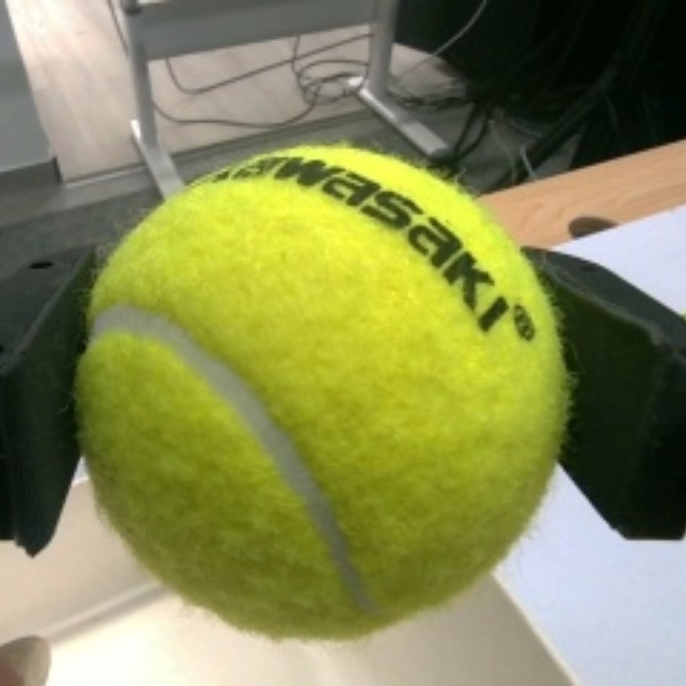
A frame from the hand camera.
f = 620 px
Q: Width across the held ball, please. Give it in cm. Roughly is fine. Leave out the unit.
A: 6
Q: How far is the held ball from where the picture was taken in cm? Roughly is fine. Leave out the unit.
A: 6
